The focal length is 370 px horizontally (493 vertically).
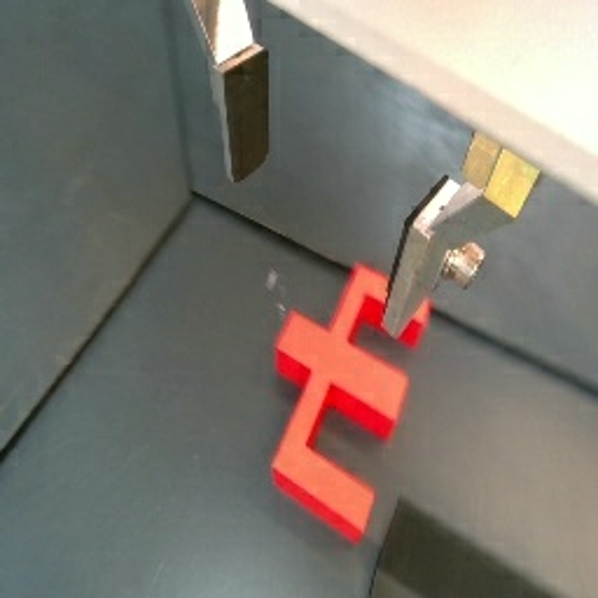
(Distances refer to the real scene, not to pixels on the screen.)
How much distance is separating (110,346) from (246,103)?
237 millimetres

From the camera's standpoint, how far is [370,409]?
0.895ft

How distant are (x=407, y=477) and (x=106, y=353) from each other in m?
0.264

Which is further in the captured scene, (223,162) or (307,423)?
(223,162)

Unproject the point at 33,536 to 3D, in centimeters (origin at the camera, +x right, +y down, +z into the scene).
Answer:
(-18.1, 12.4, 25.5)

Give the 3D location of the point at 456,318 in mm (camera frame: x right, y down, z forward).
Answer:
(149, 12, 331)

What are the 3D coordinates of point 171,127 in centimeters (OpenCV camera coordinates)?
(-13.0, -14.1, 39.4)

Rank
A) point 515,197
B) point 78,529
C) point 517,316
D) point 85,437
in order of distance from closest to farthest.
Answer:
1. point 515,197
2. point 78,529
3. point 85,437
4. point 517,316

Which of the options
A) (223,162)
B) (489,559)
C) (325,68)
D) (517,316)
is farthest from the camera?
(223,162)

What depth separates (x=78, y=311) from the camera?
0.317 meters

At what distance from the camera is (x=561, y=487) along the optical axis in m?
0.271

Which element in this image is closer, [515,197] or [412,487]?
[515,197]

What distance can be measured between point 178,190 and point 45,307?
15.8 centimetres

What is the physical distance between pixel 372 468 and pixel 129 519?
0.589 feet

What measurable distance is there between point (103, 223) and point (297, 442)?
234 mm

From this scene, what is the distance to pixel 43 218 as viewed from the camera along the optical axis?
0.991 feet

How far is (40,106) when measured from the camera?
30.4cm

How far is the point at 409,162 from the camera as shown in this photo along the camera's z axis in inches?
13.09

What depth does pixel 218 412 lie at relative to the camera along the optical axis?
29.8 centimetres

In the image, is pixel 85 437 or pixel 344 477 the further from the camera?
pixel 85 437

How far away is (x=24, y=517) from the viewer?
260mm

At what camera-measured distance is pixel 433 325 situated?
33.7 centimetres

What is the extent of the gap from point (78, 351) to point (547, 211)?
410 mm
